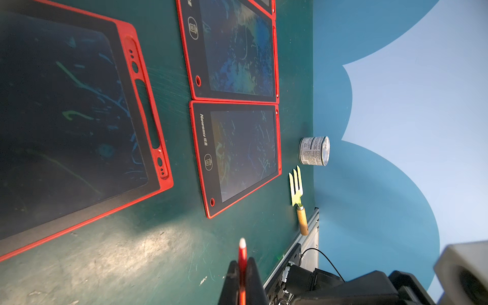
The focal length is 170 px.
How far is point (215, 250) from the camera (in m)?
0.248
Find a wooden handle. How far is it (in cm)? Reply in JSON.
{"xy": [300, 212], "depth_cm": 46.7}
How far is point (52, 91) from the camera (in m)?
0.116
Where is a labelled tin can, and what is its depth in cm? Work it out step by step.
Location: (314, 146)
Edges: (314, 137), (314, 164)
Apparent size = 164 − 137 = 27 px
Actual size ≈ 6.9 cm
Distance from the camera = focal length × actual size ÷ apparent size = 170 × 6.9 ÷ 27 = 43.4 cm
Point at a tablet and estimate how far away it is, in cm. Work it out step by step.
Location: (236, 129)
Edges: (233, 103), (241, 198)
Apparent size = √((241 − 233)² + (198 − 103)²) = 95 px
Actual size ≈ 14.2 cm
Distance from the camera = focal length × actual size ÷ apparent size = 170 × 14.2 ÷ 95 = 25.4 cm
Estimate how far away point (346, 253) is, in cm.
62.2
